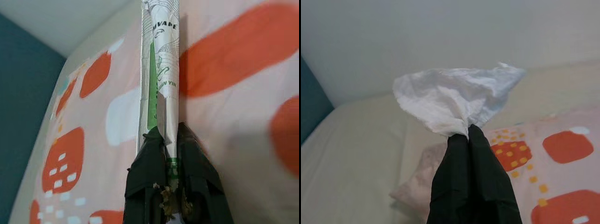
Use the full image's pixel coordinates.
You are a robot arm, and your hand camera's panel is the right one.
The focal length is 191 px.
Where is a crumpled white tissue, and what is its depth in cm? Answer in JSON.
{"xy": [453, 100], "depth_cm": 11.3}
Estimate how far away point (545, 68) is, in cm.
84.1
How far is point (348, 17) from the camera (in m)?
0.776
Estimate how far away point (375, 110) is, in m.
0.819
